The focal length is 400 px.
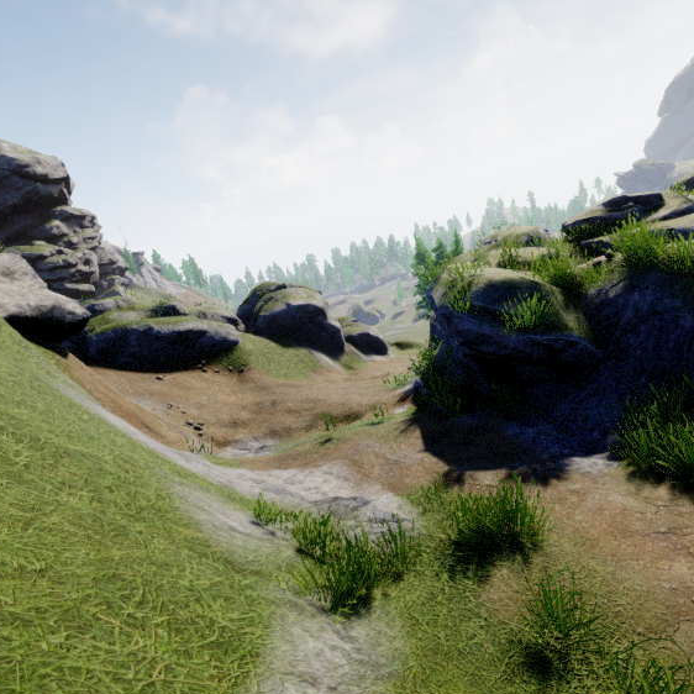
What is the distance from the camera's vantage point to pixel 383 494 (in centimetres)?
724

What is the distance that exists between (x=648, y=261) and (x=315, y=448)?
334 inches

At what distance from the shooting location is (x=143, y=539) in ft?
12.3

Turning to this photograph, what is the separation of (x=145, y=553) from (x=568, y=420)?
7581mm

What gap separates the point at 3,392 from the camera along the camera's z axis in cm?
486

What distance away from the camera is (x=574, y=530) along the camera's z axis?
517 centimetres

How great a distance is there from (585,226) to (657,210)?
100 inches

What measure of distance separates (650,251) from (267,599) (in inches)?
351

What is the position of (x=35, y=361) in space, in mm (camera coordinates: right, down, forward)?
(-5971, 278, 7762)

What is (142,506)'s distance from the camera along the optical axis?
4.37m

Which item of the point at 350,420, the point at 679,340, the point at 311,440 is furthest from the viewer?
the point at 350,420

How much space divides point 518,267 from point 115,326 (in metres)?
16.9

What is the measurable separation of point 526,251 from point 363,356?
54.3ft

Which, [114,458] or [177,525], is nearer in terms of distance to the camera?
[177,525]

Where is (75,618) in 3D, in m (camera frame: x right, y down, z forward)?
(-1.66, 1.67, 2.49)

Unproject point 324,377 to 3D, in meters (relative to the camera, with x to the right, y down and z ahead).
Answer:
(-1.25, 1.71, 22.18)

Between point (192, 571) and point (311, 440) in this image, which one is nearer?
point (192, 571)

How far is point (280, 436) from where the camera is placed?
13.7 meters

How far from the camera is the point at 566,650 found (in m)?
3.88

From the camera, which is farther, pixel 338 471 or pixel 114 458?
pixel 338 471

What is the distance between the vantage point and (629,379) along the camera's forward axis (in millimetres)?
7307

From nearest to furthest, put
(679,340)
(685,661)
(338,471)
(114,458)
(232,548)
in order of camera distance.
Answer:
(685,661) < (232,548) < (114,458) < (679,340) < (338,471)

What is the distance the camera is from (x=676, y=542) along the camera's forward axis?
15.1 ft
